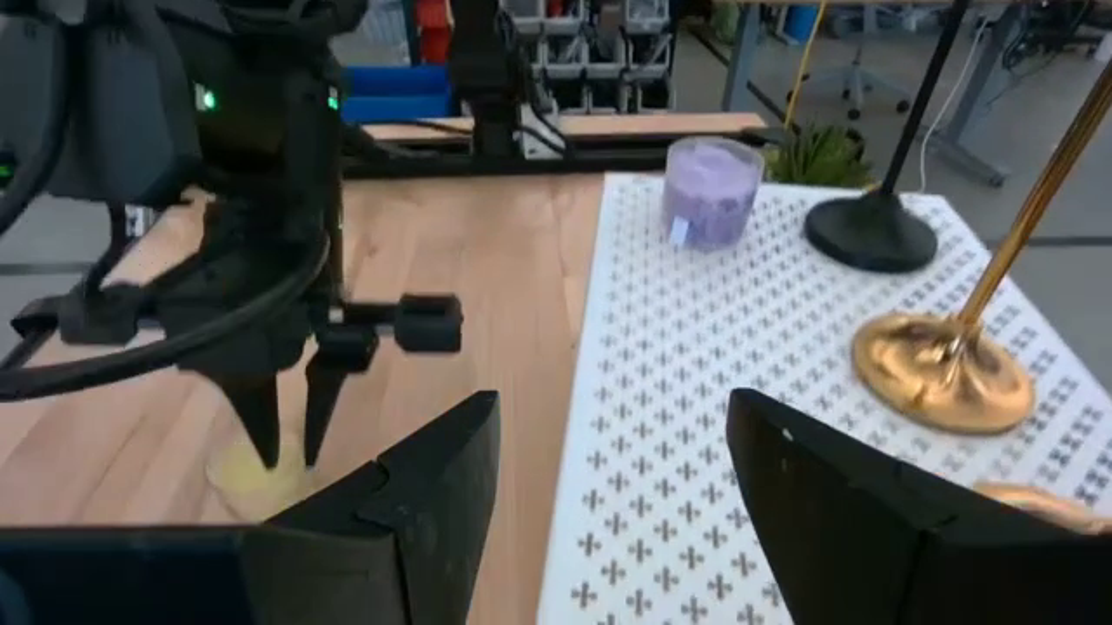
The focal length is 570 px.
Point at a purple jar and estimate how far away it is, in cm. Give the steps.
Position in the image: (716, 171)
Endpoints: (705, 249), (718, 137)
Span in pixels = √((718 - 705)² + (249 - 137)²) = 113 px
True span ≈ 6.3 cm
Depth = focal length × true span / span in pixels = 570 × 6.3 / 113 = 31.8 cm
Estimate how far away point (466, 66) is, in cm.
59.3
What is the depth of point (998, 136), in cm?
281.1
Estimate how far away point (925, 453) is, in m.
0.204
